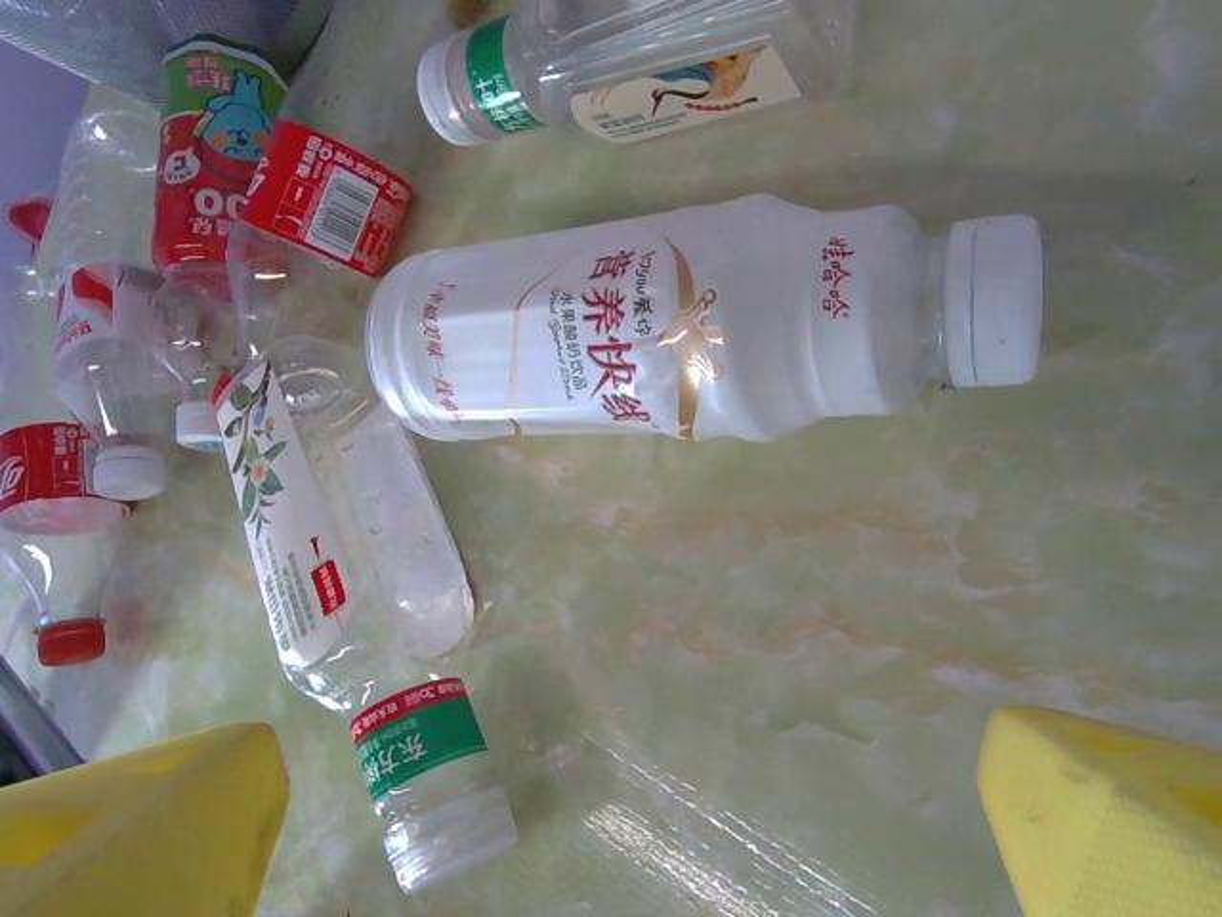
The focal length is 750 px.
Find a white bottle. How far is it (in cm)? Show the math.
Position in the image: (650, 344)
Endpoints: (702, 207), (702, 440)
Span in the image = 440 - 207 = 233 px
Actual span ≈ 6.2 cm
Depth = focal length · actual span / span in the image = 750 · 6.2 / 233 = 20.0 cm
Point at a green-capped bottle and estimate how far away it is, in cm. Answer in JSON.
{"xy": [365, 612], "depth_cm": 25.1}
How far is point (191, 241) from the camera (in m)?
0.349
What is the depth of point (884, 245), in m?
0.171
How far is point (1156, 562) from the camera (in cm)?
18.2
